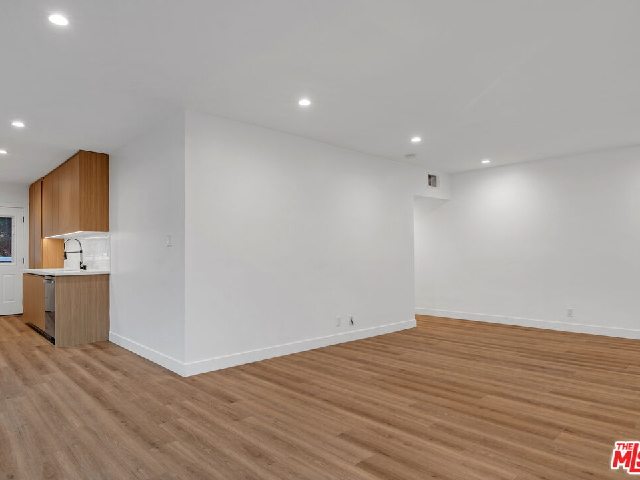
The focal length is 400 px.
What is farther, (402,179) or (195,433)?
(402,179)

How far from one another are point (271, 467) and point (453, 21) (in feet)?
9.28

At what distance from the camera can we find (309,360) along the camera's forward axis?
435 cm

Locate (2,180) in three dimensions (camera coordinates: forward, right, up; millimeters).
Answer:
(7282, -5908, 1108)

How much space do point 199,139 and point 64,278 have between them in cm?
273

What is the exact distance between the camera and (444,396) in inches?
129

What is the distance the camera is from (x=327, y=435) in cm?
256

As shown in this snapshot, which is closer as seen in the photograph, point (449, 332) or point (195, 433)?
point (195, 433)

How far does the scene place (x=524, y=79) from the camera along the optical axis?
3.40 m

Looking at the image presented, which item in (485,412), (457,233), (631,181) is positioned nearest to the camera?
(485,412)

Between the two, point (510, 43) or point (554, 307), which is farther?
point (554, 307)

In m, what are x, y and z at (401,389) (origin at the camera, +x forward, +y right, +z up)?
(3.45, 0.69, -1.27)

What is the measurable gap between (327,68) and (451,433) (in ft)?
8.94

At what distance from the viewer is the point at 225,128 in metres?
4.17

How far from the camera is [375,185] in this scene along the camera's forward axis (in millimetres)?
5913

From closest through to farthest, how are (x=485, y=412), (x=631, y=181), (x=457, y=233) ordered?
(x=485, y=412), (x=631, y=181), (x=457, y=233)

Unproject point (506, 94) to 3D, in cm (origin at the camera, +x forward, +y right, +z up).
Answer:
(371, 168, 132)

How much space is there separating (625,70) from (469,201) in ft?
13.1

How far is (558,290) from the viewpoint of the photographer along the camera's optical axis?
6.25 metres

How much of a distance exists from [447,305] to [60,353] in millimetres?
6109

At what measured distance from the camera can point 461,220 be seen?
289 inches

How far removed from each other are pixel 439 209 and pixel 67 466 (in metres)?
6.81

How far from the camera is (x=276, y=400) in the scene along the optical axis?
316 centimetres
